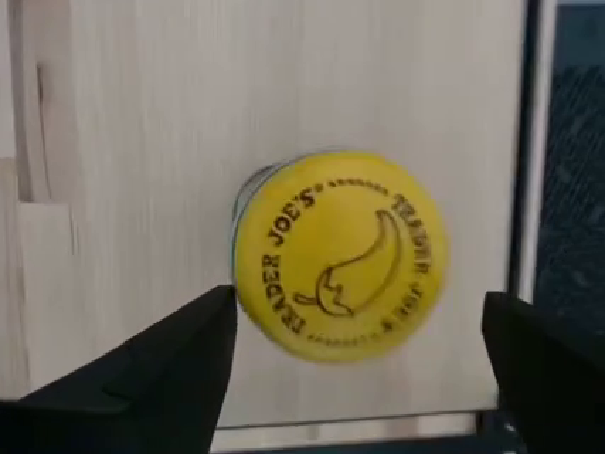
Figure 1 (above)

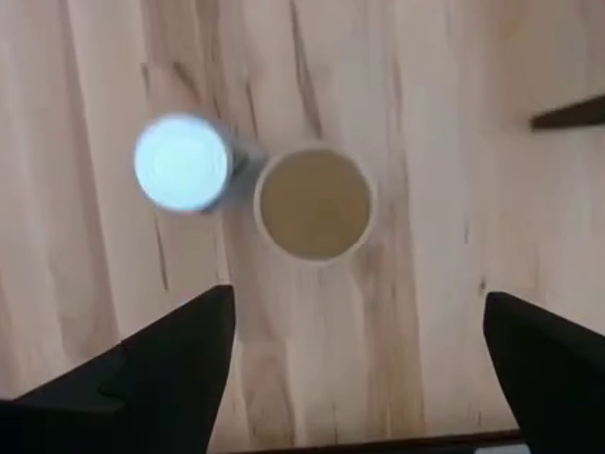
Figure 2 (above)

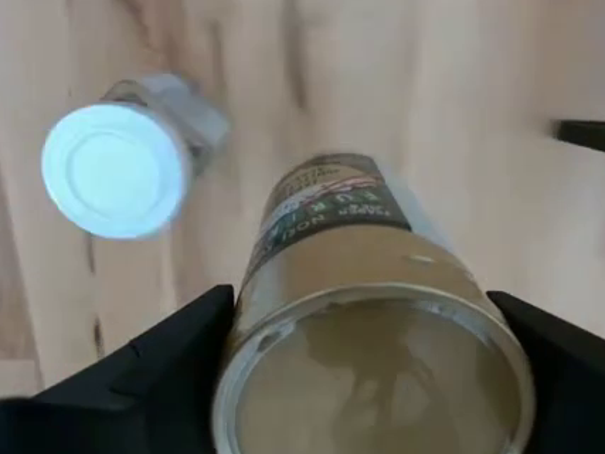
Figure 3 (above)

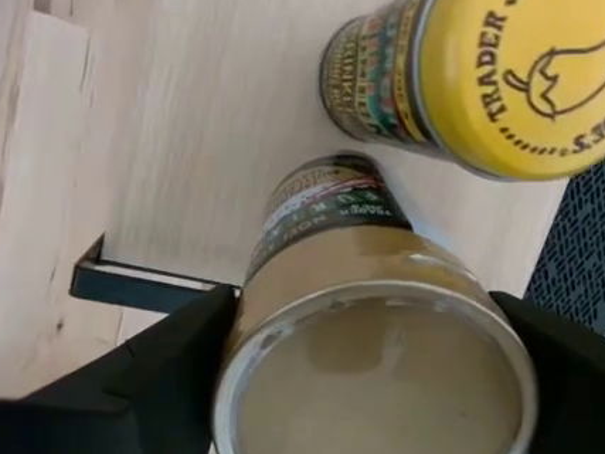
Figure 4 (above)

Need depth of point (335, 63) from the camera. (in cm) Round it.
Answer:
16 cm
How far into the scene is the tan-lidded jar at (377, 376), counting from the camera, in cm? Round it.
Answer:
8 cm
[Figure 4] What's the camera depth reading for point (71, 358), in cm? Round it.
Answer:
35 cm
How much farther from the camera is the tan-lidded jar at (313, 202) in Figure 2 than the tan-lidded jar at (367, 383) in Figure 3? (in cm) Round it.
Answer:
14 cm
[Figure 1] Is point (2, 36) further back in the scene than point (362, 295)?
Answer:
Yes
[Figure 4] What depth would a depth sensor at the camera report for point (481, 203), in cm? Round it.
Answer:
21 cm
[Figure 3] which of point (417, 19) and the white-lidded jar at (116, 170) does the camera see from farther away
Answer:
Point (417, 19)
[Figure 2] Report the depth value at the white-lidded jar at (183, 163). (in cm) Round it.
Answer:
22 cm
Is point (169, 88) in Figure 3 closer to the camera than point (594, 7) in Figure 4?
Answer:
No
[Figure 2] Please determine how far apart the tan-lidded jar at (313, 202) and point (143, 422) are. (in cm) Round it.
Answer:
16 cm
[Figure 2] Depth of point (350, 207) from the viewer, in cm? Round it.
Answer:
22 cm
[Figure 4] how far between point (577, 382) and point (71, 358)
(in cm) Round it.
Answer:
36 cm
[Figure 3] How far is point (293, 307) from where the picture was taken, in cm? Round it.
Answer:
7 cm
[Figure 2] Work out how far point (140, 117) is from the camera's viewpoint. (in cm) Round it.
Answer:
33 cm
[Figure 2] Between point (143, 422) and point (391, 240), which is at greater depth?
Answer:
Point (391, 240)
